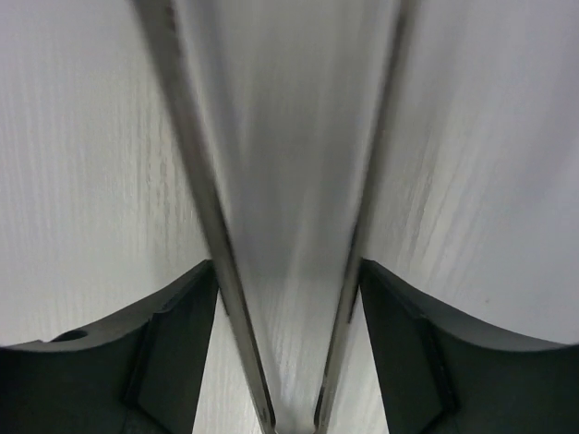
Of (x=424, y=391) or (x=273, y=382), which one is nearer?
(x=424, y=391)

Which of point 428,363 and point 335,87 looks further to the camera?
point 335,87

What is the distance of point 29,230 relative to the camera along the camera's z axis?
0.14 meters

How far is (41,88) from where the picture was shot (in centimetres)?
12.5

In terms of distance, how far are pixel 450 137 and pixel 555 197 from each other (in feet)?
0.16

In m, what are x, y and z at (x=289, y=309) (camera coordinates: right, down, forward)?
(0.000, 0.040, 0.156)

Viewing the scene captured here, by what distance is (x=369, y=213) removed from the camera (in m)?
0.14

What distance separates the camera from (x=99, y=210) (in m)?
0.14

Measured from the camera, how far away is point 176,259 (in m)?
0.15

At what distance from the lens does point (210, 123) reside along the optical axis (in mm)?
128

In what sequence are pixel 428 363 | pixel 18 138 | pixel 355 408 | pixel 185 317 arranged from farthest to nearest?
pixel 355 408
pixel 18 138
pixel 185 317
pixel 428 363

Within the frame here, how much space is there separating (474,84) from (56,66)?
0.463ft

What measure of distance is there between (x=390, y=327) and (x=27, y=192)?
0.465ft

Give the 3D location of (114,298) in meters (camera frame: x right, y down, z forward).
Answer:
(-0.076, 0.035, 0.156)

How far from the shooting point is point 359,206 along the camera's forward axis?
0.14 metres

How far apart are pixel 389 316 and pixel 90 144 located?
12.0 centimetres

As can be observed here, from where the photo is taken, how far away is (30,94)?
0.412 feet

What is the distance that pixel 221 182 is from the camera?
13.6 cm

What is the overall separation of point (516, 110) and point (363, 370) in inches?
4.95

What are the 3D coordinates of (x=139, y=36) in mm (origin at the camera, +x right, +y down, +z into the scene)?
(-49, -59, 118)

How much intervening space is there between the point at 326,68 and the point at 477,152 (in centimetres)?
6.2

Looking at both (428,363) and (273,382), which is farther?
(273,382)

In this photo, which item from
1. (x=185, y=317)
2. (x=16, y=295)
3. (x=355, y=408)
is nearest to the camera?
(x=185, y=317)
